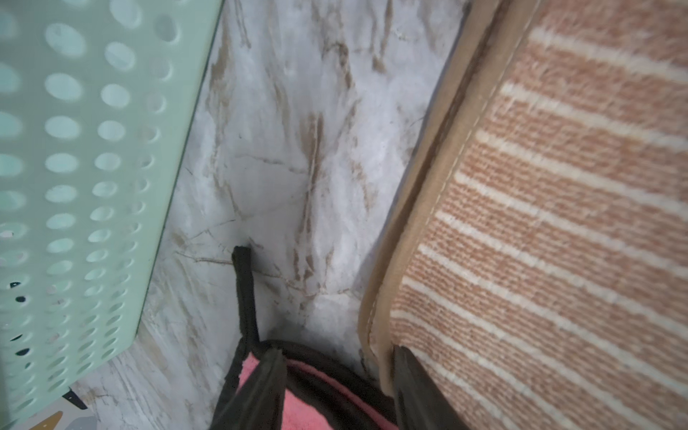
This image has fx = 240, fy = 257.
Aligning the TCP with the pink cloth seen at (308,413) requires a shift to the left.
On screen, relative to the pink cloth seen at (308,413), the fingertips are higher.
